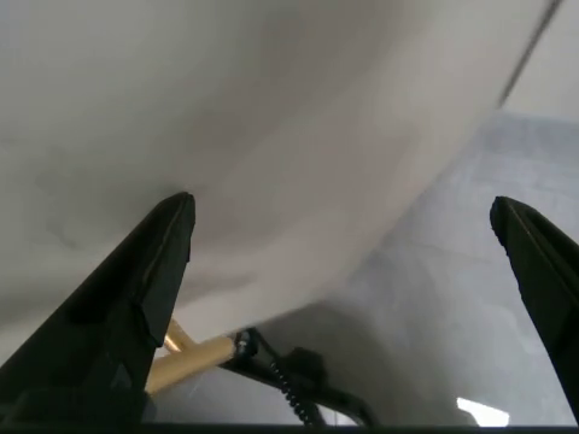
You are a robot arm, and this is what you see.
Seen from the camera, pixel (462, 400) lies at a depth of 64.5 centimetres.
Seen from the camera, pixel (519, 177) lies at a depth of 67.7 centimetres.
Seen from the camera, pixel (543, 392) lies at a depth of 60.8 centimetres.
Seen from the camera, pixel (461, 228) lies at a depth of 68.6 centimetres.
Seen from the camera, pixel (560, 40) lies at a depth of 41.2 centimetres.
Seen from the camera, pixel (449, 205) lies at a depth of 70.0 centimetres.
